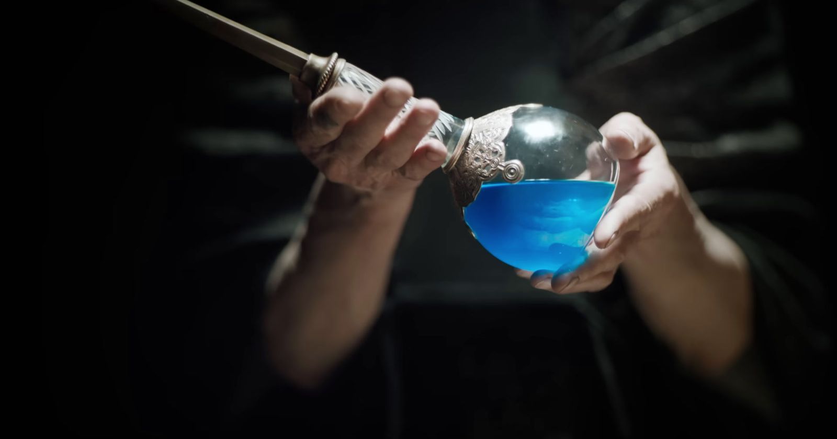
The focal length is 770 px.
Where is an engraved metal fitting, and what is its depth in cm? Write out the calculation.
Location: (484, 157)
Edge pixels: (459, 205), (515, 105)
Apparent span = sqrt((515 - 459)^2 + (205 - 105)^2) = 115 px
True span ≈ 7.1 cm
Depth = focal length * true span / apparent span = 770 * 7.1 / 115 = 47.5 cm
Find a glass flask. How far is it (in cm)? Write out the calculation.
Location: (520, 177)
Edge pixels: (337, 65), (595, 225)
Apparent span = sqrt((595 - 337)^2 + (225 - 65)^2) = 304 px
True span ≈ 18.6 cm
Depth = focal length * true span / apparent span = 770 * 18.6 / 304 = 47.1 cm
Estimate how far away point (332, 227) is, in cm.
67.0
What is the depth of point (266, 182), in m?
0.680
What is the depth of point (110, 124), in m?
0.633
